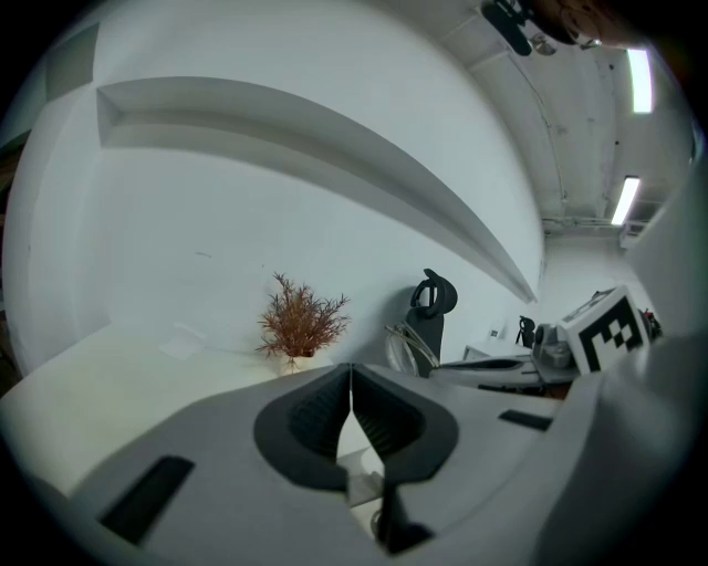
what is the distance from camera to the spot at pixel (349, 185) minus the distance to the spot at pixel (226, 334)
4.2 in
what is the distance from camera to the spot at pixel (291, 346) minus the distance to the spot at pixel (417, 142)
-2.3 in
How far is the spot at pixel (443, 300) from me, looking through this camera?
18.1 in
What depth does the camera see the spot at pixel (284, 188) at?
16.9 in
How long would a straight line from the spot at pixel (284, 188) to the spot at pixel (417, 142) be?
17.9 in
